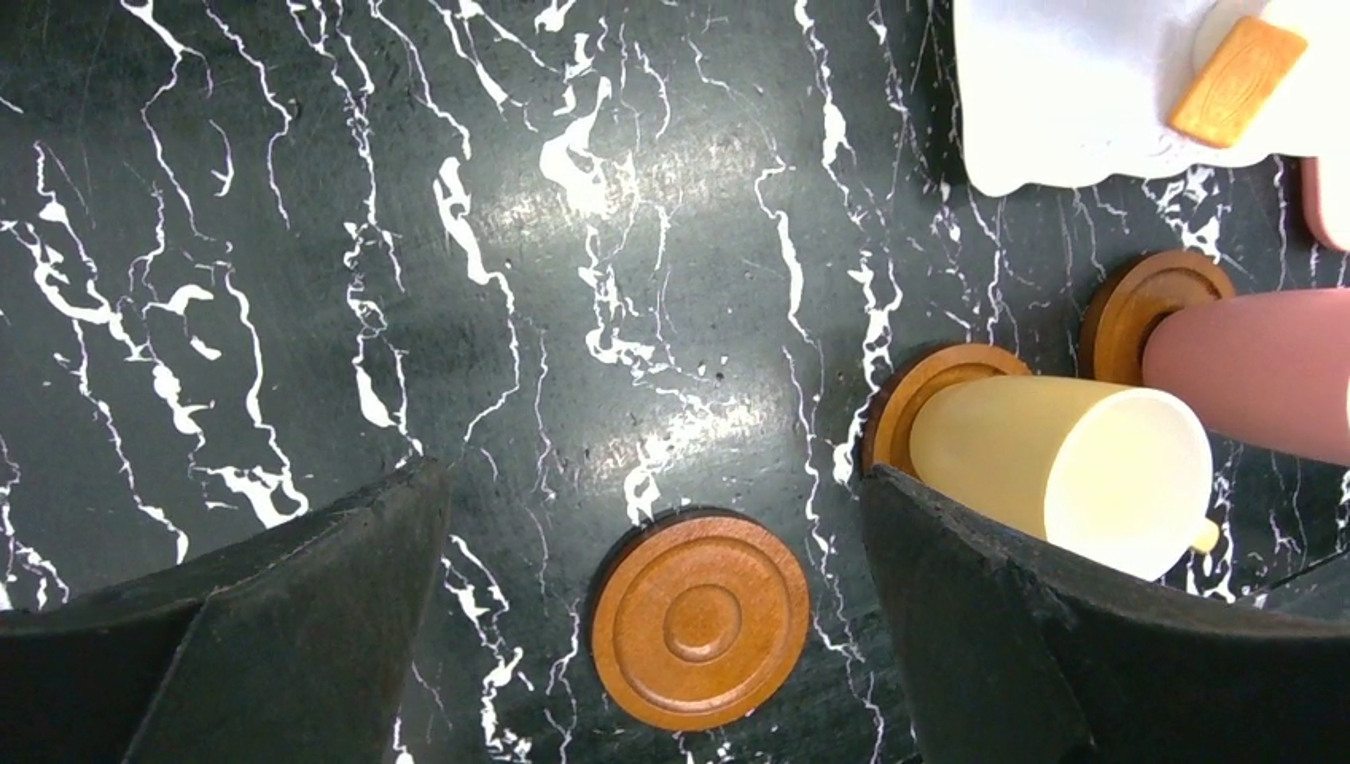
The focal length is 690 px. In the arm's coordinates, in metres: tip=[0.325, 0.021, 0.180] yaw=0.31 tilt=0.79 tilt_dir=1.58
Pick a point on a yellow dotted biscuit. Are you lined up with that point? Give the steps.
Yellow dotted biscuit: pixel (1258, 54)
Going straight down, the gripper lands at: (550, 379)
Offset right in the image: about 0.352 m
Offset up in the image: about 0.159 m
Image right, in the arm's axes = (cos(yaw), sin(yaw)) = (cos(0.31), sin(0.31)) = (0.952, 0.305)
Image up, in the arm's axes = (-sin(yaw), cos(yaw)) = (-0.305, 0.952)
Move = offset right * image right + offset up * image up = 0.352 * (0.952, 0.305) + 0.159 * (-0.305, 0.952) = (0.287, 0.259) m
New position = tip + move = (0.325, 0.021) + (0.287, 0.259) = (0.612, 0.280) m
Distance to move = sqrt(0.287^2 + 0.259^2) = 0.387 m
Lined up (within 0.02 m)? 0.387 >= 0.02, so no
